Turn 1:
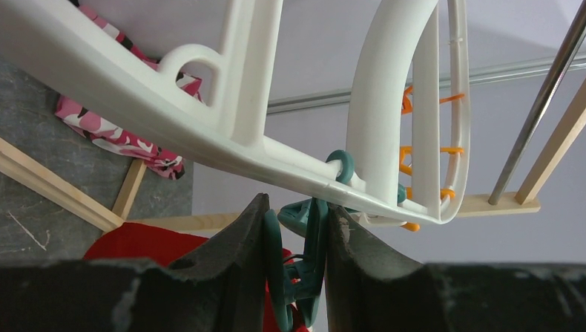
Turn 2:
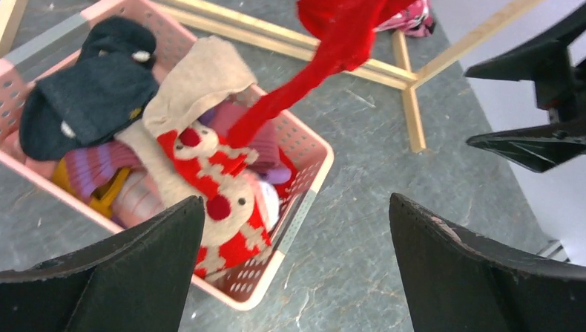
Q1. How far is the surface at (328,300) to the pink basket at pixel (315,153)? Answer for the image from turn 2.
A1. 7.5 inches

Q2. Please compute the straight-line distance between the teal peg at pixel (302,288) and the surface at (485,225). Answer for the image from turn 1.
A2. 26.1 inches

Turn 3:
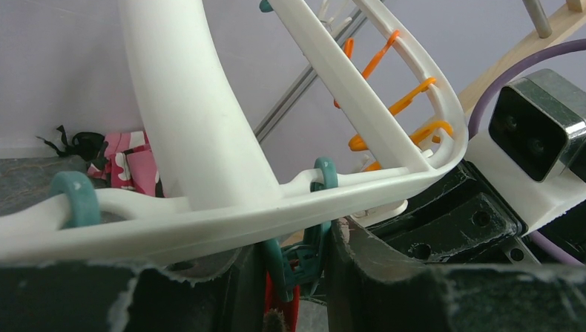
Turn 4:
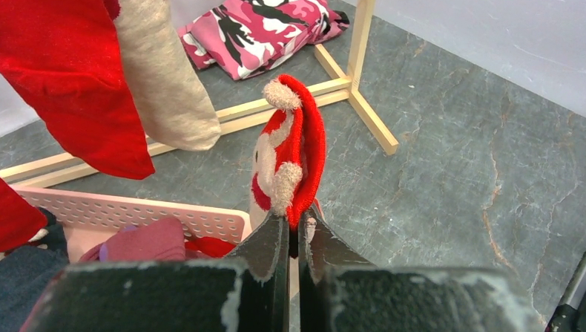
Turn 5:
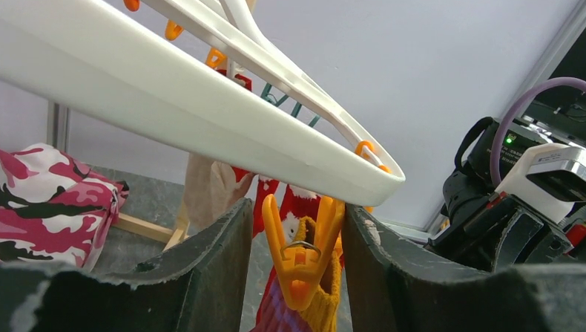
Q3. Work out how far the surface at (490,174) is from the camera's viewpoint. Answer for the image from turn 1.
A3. 26.6 inches

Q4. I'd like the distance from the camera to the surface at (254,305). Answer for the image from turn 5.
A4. 21.4 inches

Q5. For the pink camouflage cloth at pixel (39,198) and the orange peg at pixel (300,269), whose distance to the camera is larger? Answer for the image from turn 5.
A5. the pink camouflage cloth

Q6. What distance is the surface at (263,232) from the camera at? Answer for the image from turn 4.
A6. 3.9 inches

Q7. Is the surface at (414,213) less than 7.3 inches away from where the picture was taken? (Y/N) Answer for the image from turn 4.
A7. N

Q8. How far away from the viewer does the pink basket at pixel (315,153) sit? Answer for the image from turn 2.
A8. 15.8 inches

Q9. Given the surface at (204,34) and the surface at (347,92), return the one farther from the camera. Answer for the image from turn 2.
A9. the surface at (347,92)

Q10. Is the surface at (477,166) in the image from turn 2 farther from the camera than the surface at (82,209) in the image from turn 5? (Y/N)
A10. Y

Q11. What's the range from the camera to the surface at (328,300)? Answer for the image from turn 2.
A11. 16.3 inches

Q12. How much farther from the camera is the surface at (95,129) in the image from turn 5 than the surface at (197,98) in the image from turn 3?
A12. 23.7 inches

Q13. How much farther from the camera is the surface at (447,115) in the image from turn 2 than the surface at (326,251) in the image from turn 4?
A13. 23.1 inches

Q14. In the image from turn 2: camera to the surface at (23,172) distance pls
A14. 9.7 inches

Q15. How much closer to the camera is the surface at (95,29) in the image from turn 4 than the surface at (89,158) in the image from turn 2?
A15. 3.7 inches

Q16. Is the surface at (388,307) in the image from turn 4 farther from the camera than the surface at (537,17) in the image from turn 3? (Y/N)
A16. N

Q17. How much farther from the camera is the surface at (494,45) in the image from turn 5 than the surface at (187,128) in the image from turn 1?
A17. 26.2 inches

